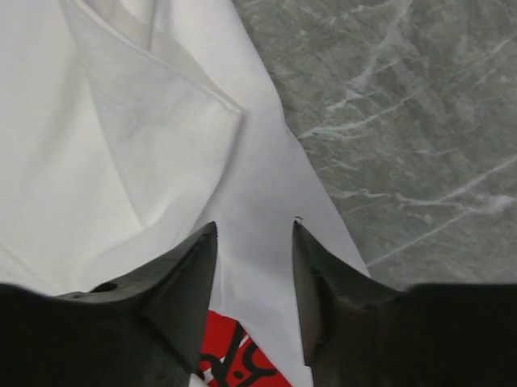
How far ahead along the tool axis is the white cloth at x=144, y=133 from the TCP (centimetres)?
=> 5.0 cm
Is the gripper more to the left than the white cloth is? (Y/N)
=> N
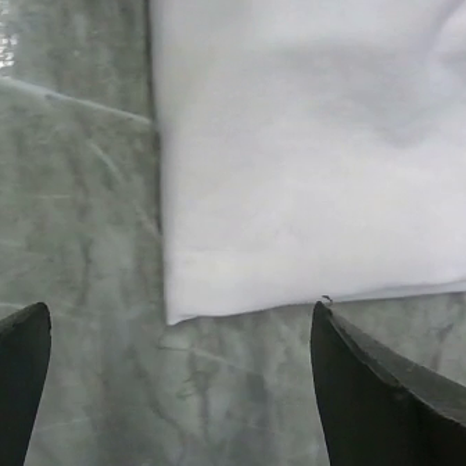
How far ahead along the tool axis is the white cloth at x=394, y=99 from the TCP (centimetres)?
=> 6.9 cm
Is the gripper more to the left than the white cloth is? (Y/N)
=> Y
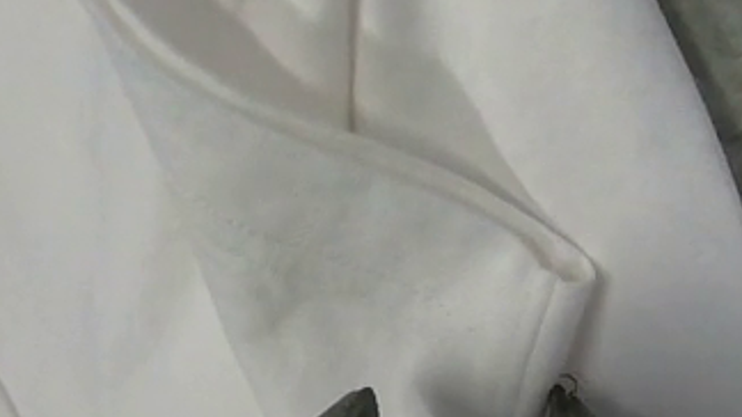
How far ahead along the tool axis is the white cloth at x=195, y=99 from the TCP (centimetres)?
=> 4.0 cm
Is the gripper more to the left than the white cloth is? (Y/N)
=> N
